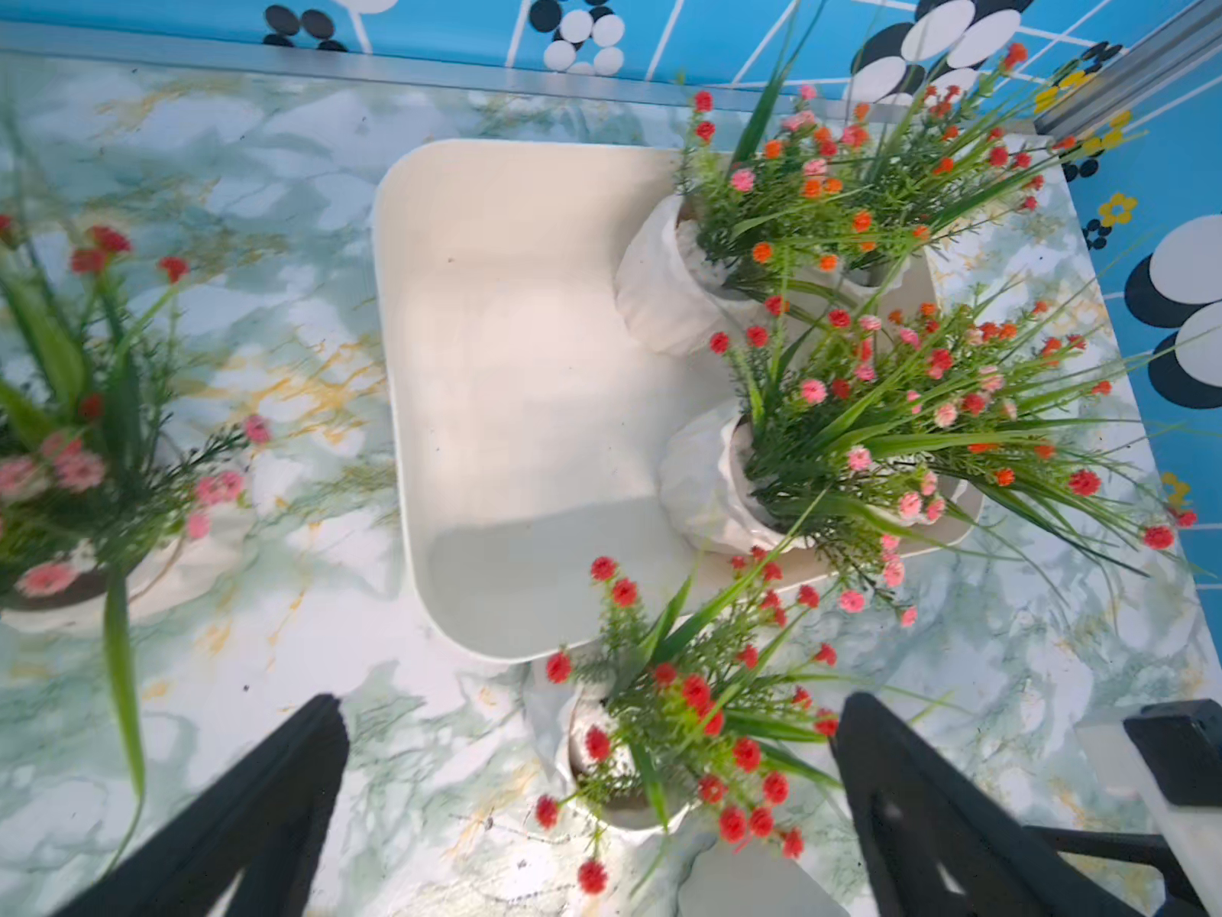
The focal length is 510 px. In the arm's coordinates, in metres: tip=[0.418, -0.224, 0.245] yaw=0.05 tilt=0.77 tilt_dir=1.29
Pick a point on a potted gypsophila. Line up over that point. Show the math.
Potted gypsophila: at (926, 399)
Going straight down, the gripper lands at: (465, 618)
Gap right in the image ~ 0.174 m
Gap up in the image ~ 0.091 m
Image right, in the arm's axes = (cos(yaw), sin(yaw)) = (cos(0.05), sin(0.05)) = (0.999, 0.050)
Image up, in the arm's axes = (-sin(yaw), cos(yaw)) = (-0.050, 0.999)
Move = gap right * image right + gap up * image up = 0.174 * (0.999, 0.050) + 0.091 * (-0.050, 0.999) = (0.169, 0.100) m
Goal = tip + move = (0.418, -0.224) + (0.169, 0.100) = (0.587, -0.124) m
Distance to move = sqrt(0.169**2 + 0.100**2) = 0.196 m
Lined up before moving (within 0.02 m)? 0.196 >= 0.02, so no
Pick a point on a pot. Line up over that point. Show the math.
Pot: at (672, 300)
Going straight down, the gripper lands at: (465, 618)
Gap right in the image ~ 0.106 m
Gap up in the image ~ 0.173 m
Image right, in the arm's axes = (cos(yaw), sin(yaw)) = (cos(0.05), sin(0.05)) = (0.999, 0.050)
Image up, in the arm's axes = (-sin(yaw), cos(yaw)) = (-0.050, 0.999)
Move = gap right * image right + gap up * image up = 0.106 * (0.999, 0.050) + 0.173 * (-0.050, 0.999) = (0.097, 0.178) m
Goal = tip + move = (0.418, -0.224) + (0.097, 0.178) = (0.515, -0.046) m
Distance to move = sqrt(0.097**2 + 0.178**2) = 0.203 m
Lined up before moving (within 0.02 m)? 0.203 >= 0.02, so no
